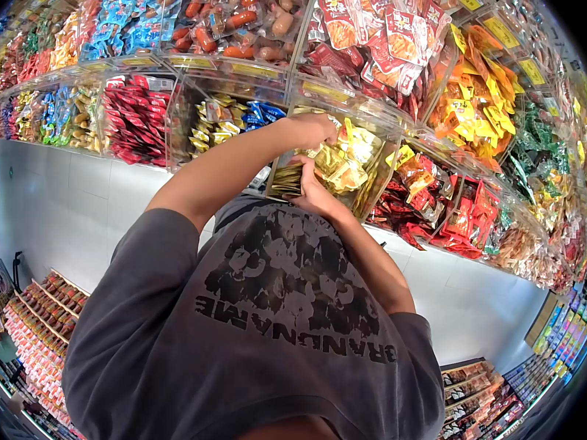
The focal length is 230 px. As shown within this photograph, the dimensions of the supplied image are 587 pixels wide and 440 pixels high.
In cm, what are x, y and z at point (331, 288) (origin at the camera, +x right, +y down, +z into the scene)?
(5.3, 9.2, 29.2)

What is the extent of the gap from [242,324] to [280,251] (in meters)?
0.16

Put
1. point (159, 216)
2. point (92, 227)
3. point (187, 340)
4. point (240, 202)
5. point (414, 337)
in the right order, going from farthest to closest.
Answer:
point (92, 227)
point (240, 202)
point (414, 337)
point (159, 216)
point (187, 340)

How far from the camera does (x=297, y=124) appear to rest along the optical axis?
0.36m

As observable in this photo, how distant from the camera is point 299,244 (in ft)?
1.18

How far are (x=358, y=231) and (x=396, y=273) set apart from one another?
11.1 centimetres

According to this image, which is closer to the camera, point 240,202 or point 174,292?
point 174,292

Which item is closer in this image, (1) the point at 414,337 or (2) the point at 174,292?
(2) the point at 174,292

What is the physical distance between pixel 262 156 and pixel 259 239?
120 mm

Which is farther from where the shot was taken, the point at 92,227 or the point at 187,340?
the point at 92,227

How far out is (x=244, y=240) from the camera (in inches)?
12.34

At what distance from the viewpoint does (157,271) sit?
0.18 m

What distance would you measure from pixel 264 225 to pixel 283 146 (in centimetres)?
12.8

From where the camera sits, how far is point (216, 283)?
21.0 centimetres

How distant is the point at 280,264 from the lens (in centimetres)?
29.9

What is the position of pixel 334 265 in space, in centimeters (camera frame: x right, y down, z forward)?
(6.6, 7.3, 34.9)

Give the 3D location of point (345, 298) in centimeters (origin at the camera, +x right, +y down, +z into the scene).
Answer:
(6.8, 10.1, 27.5)

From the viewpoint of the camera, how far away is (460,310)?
1924mm

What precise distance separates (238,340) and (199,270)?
96mm

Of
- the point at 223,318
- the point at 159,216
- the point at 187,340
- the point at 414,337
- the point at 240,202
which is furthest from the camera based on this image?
the point at 240,202

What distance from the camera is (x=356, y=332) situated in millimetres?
218

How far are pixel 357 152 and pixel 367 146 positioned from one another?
2.9 cm

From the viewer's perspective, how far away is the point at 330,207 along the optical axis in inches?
17.63
